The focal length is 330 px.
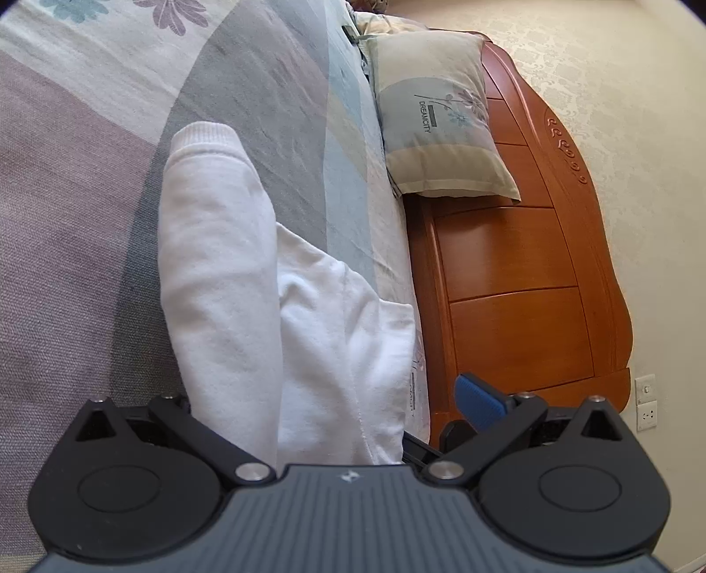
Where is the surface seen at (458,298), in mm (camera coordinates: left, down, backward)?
(-279, -2, -814)

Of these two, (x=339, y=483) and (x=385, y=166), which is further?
(x=385, y=166)

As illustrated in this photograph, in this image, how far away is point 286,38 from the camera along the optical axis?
363 millimetres

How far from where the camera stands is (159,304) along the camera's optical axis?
16.4 centimetres

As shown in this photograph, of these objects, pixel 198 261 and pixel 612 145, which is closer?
pixel 198 261

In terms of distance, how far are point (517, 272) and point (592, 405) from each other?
816 millimetres

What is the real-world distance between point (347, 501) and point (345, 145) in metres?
0.554

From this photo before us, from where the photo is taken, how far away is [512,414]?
0.271 ft

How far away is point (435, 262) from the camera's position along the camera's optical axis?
0.847 m

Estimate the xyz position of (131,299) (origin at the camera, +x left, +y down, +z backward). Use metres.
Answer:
(0.115, 0.000, -0.147)

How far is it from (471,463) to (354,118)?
676 millimetres

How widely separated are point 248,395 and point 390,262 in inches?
21.54

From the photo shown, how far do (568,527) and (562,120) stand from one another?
1.471 metres

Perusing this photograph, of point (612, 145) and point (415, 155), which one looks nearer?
point (415, 155)

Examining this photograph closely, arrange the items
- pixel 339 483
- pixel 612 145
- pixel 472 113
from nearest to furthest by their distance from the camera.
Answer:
1. pixel 339 483
2. pixel 472 113
3. pixel 612 145

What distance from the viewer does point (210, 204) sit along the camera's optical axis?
11.6cm

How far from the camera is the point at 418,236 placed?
88.1 cm

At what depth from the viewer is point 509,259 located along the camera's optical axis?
80.8 centimetres

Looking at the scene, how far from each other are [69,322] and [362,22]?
1.484 m

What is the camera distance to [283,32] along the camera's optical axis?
0.359m

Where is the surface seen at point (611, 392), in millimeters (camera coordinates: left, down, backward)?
(-715, 255, -660)

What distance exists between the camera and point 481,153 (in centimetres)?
73.2

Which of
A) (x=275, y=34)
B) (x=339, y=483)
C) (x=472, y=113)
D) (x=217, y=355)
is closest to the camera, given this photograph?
(x=339, y=483)
